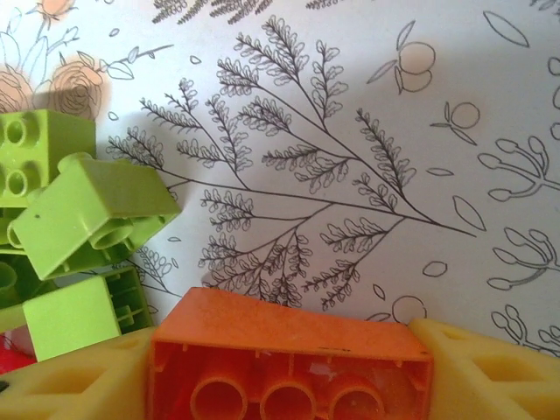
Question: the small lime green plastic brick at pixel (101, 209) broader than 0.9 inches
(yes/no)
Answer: Yes.

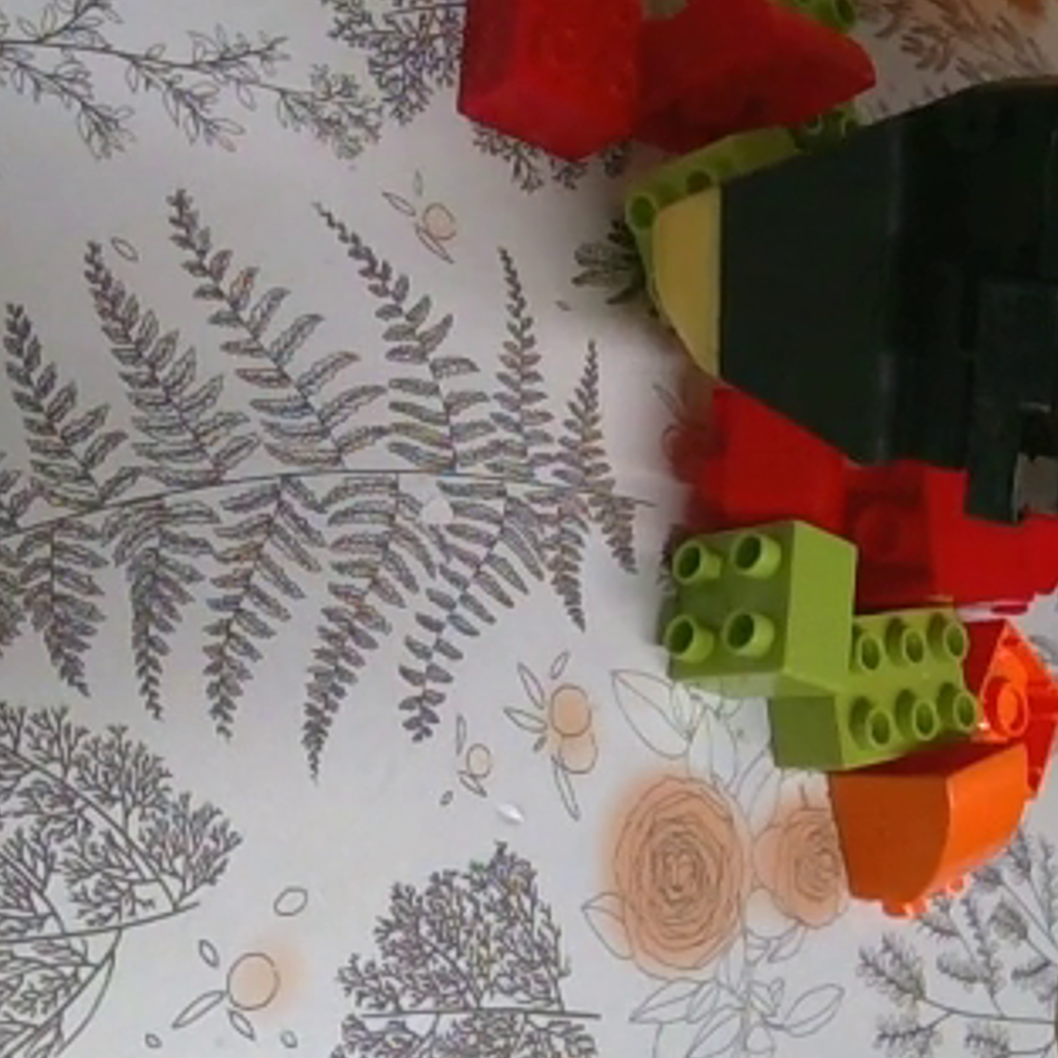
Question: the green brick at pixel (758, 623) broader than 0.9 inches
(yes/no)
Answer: Yes.

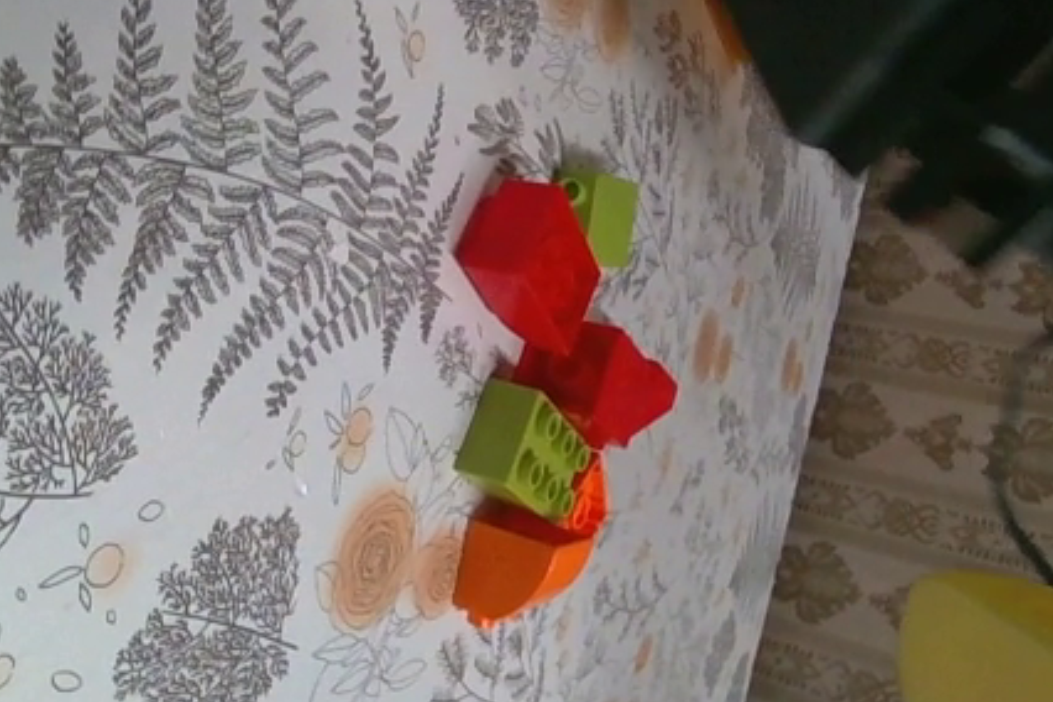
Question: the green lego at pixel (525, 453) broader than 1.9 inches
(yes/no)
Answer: No.

